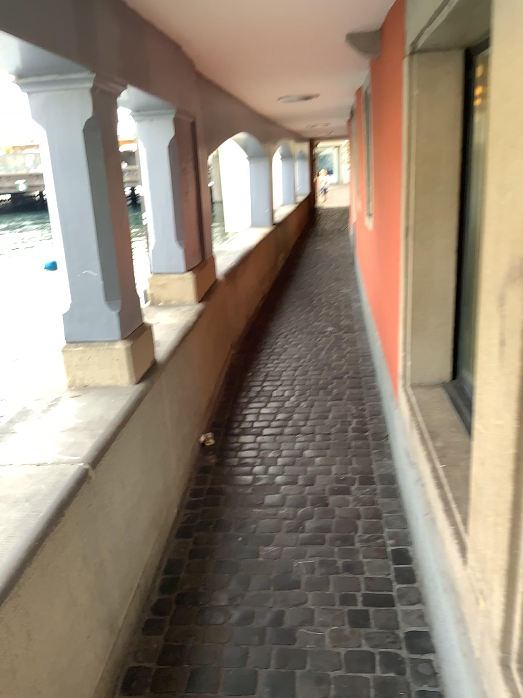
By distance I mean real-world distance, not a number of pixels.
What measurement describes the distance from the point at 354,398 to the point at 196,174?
176 cm

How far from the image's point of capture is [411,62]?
230cm

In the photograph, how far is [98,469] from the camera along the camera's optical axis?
1.74 metres

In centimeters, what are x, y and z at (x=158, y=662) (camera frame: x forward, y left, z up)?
(185, 33, -102)

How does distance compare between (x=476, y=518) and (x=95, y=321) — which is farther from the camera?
(x=95, y=321)

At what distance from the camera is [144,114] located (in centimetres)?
321

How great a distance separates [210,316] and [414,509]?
1992 millimetres

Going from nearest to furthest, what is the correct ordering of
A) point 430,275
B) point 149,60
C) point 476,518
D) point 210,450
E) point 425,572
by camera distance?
1. point 476,518
2. point 425,572
3. point 430,275
4. point 149,60
5. point 210,450

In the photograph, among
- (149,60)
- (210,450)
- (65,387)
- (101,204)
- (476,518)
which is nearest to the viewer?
(476,518)

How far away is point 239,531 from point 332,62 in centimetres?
297

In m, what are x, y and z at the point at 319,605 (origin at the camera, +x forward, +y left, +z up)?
(2.03, -0.20, -0.93)

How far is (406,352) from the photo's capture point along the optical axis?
2580mm

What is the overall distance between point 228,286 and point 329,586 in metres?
2.73

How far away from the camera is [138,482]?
2.12 meters

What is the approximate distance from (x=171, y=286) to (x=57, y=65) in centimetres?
170

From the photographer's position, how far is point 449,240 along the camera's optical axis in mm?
2400

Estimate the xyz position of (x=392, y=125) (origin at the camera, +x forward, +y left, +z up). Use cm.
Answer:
(274, -62, 102)

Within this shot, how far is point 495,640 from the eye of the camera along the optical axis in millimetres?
1207

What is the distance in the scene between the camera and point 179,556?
2.35m

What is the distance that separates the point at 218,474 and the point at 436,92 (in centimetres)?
200

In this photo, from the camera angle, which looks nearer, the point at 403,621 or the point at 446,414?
the point at 403,621

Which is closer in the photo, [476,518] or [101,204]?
[476,518]

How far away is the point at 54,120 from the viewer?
2006mm
